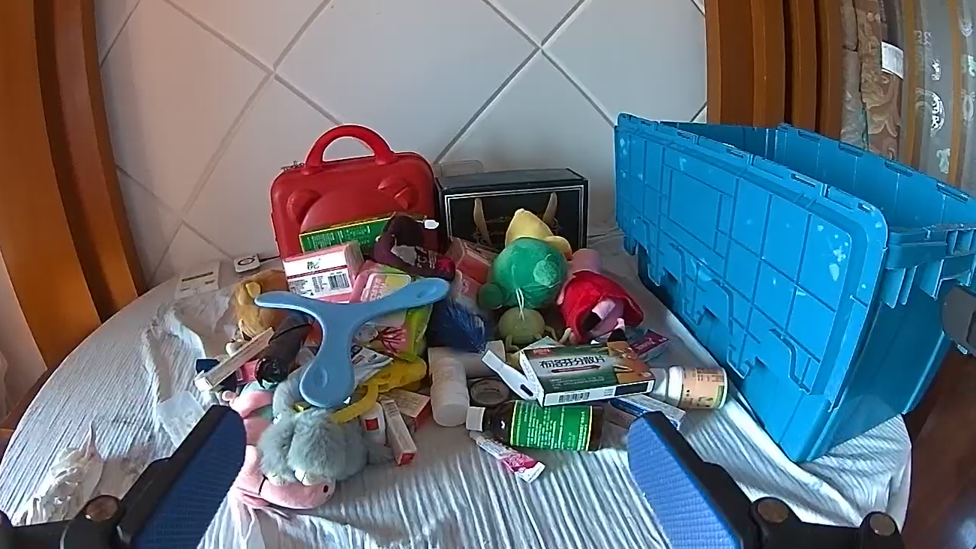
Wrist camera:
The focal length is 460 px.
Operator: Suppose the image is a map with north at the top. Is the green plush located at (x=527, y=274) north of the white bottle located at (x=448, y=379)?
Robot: yes
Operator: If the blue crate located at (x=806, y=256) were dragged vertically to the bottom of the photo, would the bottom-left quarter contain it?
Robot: no
